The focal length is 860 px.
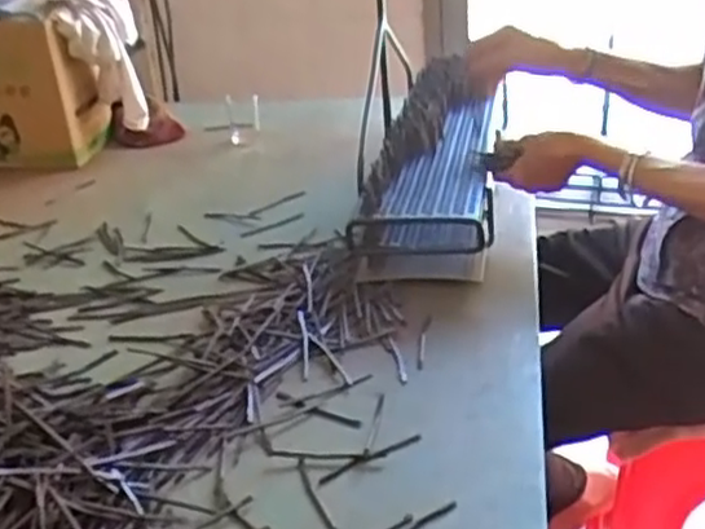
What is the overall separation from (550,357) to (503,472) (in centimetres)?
26.4

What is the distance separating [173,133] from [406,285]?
70.2cm

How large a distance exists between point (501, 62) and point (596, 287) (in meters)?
0.359

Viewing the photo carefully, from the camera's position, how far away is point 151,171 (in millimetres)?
1374

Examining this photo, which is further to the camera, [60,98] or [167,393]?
[60,98]

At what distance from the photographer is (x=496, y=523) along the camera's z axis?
2.092 ft

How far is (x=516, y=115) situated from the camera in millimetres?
1320

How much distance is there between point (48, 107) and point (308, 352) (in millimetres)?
794

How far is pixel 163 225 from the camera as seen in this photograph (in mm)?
1192

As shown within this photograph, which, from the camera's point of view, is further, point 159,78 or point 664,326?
point 159,78

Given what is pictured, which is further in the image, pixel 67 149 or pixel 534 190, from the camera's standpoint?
pixel 67 149

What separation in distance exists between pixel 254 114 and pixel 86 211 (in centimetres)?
35.6

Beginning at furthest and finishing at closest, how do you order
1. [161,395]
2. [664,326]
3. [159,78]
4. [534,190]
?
1. [159,78]
2. [534,190]
3. [664,326]
4. [161,395]

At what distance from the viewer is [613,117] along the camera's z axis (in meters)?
1.235

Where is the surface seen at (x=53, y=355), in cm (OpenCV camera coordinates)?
(-31.7, 9.6, 91.9)

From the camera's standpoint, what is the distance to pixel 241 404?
78.3cm

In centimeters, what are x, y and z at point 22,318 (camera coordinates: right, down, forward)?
(-36.8, 6.1, 96.8)

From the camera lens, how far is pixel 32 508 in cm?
62.4

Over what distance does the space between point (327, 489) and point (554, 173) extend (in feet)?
1.691

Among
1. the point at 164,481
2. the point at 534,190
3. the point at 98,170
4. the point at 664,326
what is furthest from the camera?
the point at 98,170

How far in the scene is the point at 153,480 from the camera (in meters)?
0.698

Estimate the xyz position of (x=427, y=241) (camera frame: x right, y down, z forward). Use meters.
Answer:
(0.083, -0.026, 0.942)

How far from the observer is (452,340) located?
0.867m
